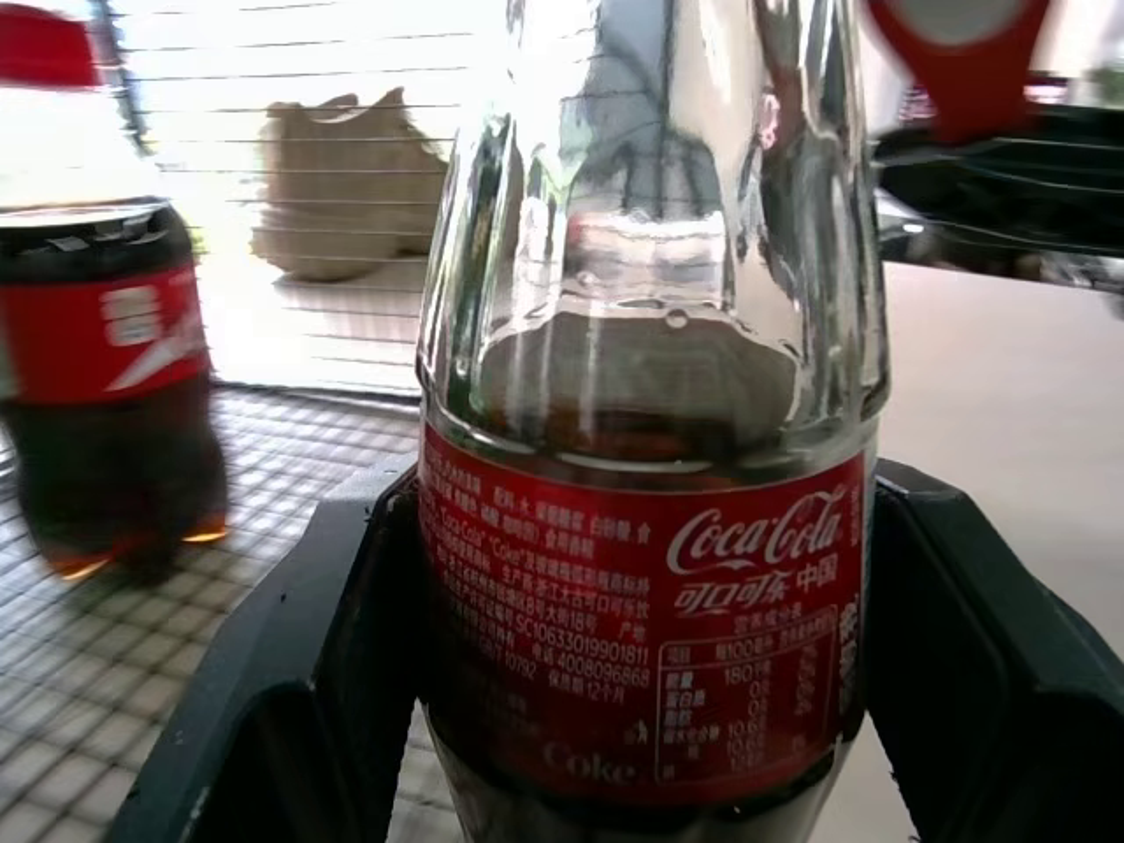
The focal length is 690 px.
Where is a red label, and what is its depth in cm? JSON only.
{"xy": [661, 641], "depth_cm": 5.9}
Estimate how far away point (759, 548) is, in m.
0.059
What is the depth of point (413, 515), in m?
0.077
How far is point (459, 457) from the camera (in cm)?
6.4
